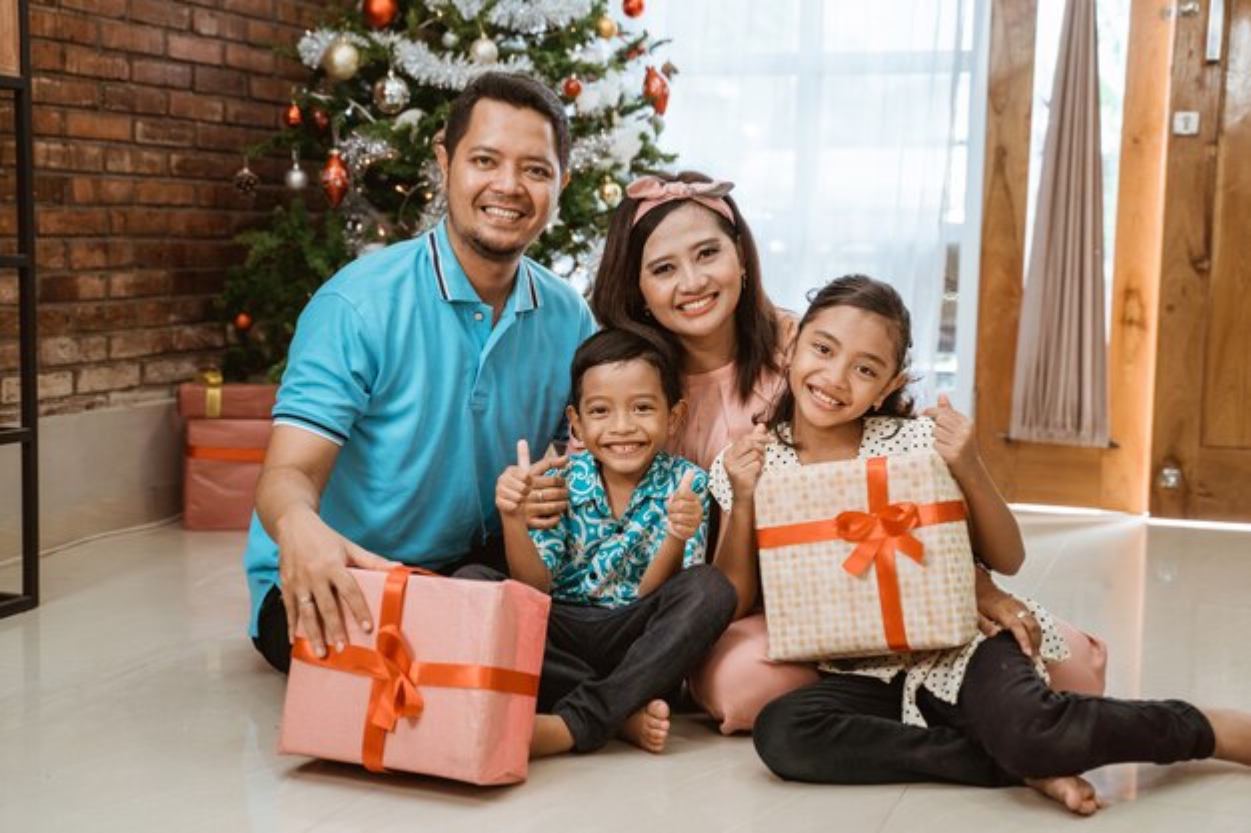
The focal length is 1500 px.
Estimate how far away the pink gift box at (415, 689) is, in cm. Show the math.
Endpoints: (291, 656), (537, 689)
True span: about 33.2 cm
Apparent span = sqrt((537 - 291)^2 + (689 - 656)^2) = 248 px
Depth = focal length * true span / apparent span = 1500 * 33.2 / 248 = 200.8 cm
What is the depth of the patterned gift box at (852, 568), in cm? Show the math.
Endpoints: (757, 555), (972, 555)
True span: about 30.7 cm
Apparent span = 972 - 757 = 215 px
Depth = focal length * true span / apparent span = 1500 * 30.7 / 215 = 214.2 cm
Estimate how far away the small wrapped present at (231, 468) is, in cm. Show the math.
Endpoints: (226, 418), (226, 531)
True span: about 30.3 cm
Apparent span = 531 - 418 = 113 px
Depth = focal length * true span / apparent span = 1500 * 30.3 / 113 = 402.2 cm
